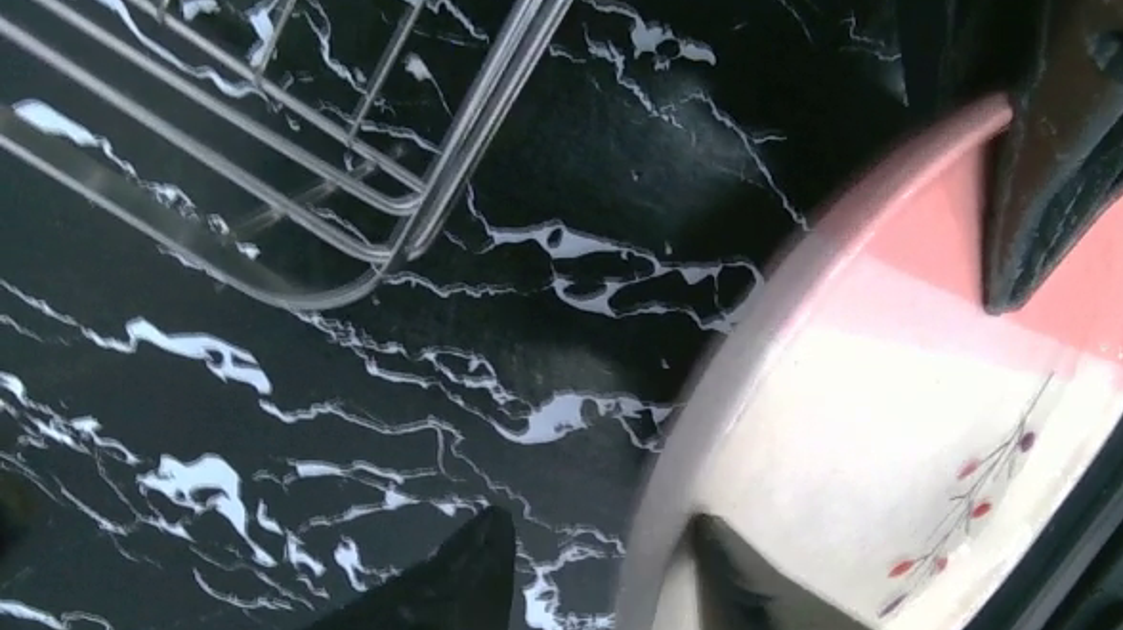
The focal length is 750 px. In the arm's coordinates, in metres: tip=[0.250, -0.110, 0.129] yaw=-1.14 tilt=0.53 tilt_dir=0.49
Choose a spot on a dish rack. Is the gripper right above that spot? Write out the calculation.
Dish rack: at (146, 35)
Spot straight below the gripper: (621, 369)
Gap right in the picture ≈ -0.148 m
Gap up in the picture ≈ 0.105 m
Picture right, in the arm's axes = (cos(yaw), sin(yaw)) = (cos(-1.14), sin(-1.14)) = (0.418, -0.909)
Picture up, in the arm's axes = (-sin(yaw), cos(yaw)) = (0.909, 0.418)
Move = gap right · picture right + gap up · picture up = -0.148 · (0.418, -0.909) + 0.105 · (0.909, 0.418) = (0.034, 0.178) m
Goal = tip + move = (0.250, -0.110) + (0.034, 0.178) = (0.284, 0.068) m
Distance to move = √(0.034² + 0.178²) = 0.181 m
Lined up (within 0.02 m)? 0.181 ≥ 0.02, so no
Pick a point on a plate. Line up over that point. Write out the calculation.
Plate: at (889, 436)
Spot straight below the gripper: (621, 369)
Gap right in the picture ≈ 0.071 m
Gap up in the picture ≈ 0.004 m
Picture right, in the arm's axes = (cos(yaw), sin(yaw)) = (cos(-1.14), sin(-1.14)) = (0.418, -0.909)
Picture up, in the arm's axes = (-sin(yaw), cos(yaw)) = (0.909, 0.418)
Move = gap right · picture right + gap up · picture up = 0.071 · (0.418, -0.909) + 0.004 · (0.909, 0.418) = (0.033, -0.063) m
Goal = tip + move = (0.250, -0.110) + (0.033, -0.063) = (0.283, -0.173) m
Distance to move = √(0.033² + (-0.063)²) = 0.071 m
Lined up to begin with (within 0.02 m)? 0.071 ≥ 0.02, so no
